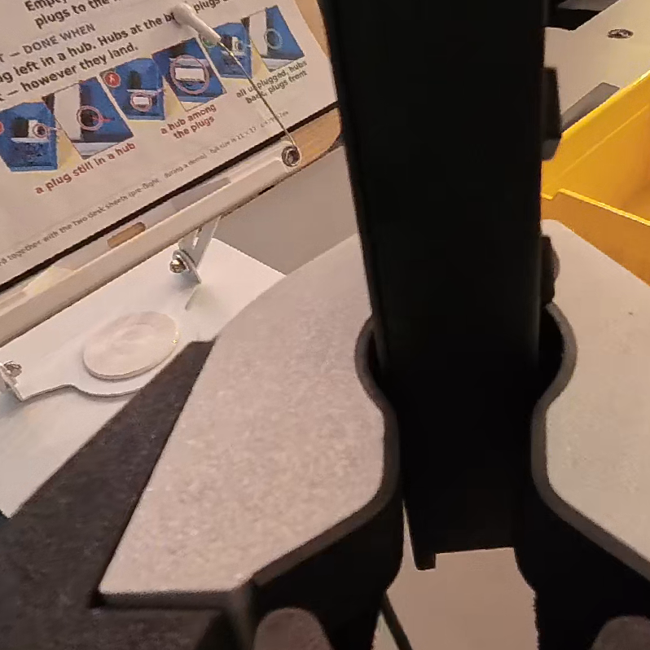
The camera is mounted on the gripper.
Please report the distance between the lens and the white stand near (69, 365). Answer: Depth: 0.492 metres.
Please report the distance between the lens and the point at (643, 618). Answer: Depth: 0.057 metres.
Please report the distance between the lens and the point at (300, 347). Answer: Depth: 0.096 metres.
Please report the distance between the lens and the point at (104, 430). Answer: Depth: 0.088 metres.
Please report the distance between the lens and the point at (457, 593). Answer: Depth: 0.326 metres.
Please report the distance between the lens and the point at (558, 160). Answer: Depth: 0.420 metres.
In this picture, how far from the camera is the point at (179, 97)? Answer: The depth is 0.359 metres.
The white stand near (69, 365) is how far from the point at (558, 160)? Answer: The distance is about 0.359 metres.
